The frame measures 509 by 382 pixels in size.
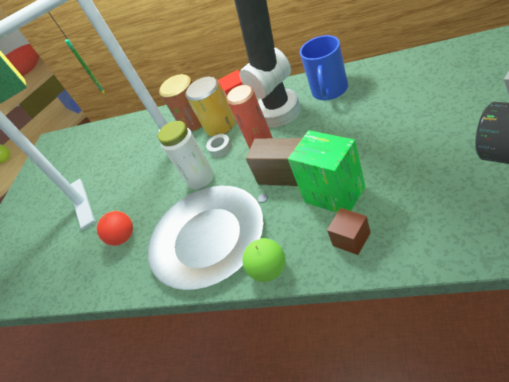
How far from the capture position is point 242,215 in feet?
2.57

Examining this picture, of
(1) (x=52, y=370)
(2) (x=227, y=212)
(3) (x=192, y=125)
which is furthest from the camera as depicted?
(1) (x=52, y=370)

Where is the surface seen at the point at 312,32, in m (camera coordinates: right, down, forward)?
(0.155, -0.420, 1.170)

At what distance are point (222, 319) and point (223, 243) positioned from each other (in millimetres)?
937

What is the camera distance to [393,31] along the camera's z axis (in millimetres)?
1150

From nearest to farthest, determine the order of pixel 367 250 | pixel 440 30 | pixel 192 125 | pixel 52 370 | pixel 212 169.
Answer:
pixel 367 250 < pixel 212 169 < pixel 192 125 < pixel 440 30 < pixel 52 370

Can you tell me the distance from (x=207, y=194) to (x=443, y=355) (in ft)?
3.03

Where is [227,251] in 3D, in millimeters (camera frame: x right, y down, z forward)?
(-45, 103, 748)

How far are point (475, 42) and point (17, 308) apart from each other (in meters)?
1.03

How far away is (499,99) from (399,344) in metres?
0.86

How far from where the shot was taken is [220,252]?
2.468 ft

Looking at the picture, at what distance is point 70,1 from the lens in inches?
45.66

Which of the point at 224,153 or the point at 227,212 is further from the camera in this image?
the point at 224,153

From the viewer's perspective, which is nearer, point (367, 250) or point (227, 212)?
point (367, 250)

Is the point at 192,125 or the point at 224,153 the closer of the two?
the point at 224,153

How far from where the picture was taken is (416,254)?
0.64 meters

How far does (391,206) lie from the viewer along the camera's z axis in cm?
70.5

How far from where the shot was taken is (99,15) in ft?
2.51

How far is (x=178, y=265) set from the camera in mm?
761

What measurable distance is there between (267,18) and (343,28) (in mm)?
466

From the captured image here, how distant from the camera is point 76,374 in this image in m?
1.67

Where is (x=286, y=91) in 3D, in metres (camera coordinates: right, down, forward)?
(0.068, -0.209, 0.934)

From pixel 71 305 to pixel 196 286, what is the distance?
253mm
